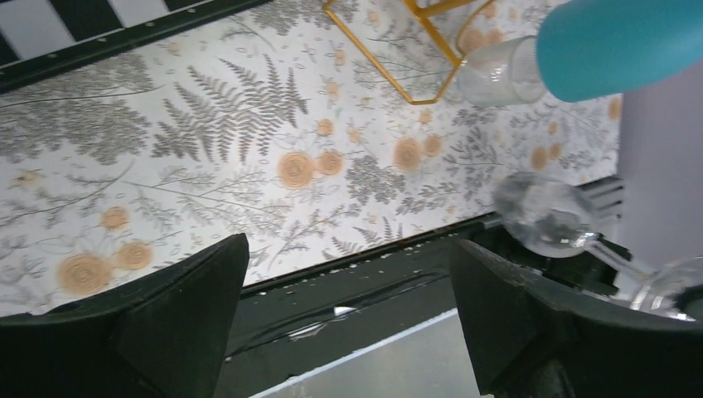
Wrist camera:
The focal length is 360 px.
How distant is the surface at (x=125, y=16) from the surface at (x=383, y=381) in millimeters? No need to be exact. Number only. 504
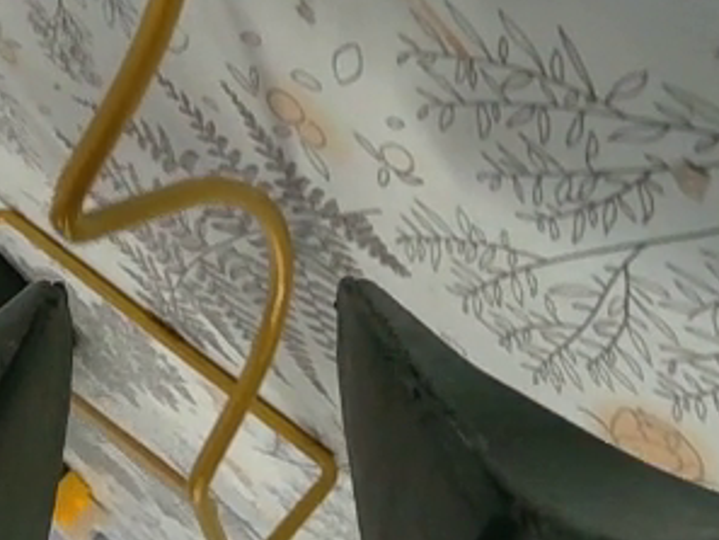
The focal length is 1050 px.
How distant is the surface at (x=422, y=454) from the surface at (x=475, y=531) in millimeters? No need to be exact. Number only. 18
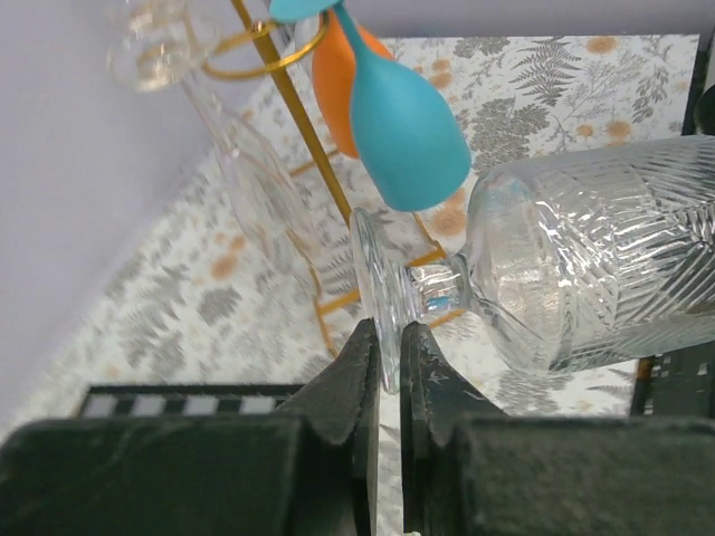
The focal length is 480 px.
How distant is the surface at (x=80, y=221) from the surface at (x=655, y=79) in millimeters? No need to be exact. Number only. 808
